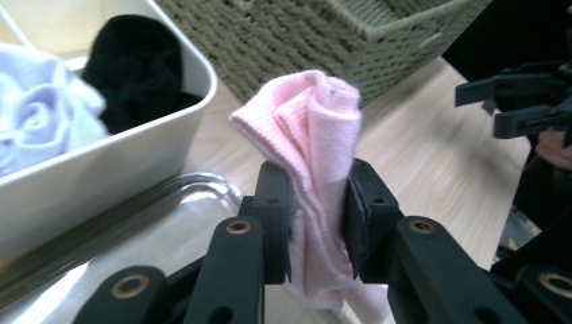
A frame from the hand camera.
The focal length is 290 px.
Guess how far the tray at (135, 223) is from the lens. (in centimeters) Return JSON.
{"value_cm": 17}

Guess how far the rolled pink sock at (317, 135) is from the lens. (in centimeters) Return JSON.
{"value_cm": 8}

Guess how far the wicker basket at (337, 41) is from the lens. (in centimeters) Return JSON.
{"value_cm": 17}

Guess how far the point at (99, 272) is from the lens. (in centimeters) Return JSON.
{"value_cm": 15}

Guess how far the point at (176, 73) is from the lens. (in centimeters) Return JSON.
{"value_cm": 17}

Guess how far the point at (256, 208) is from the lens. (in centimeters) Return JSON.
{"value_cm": 7}

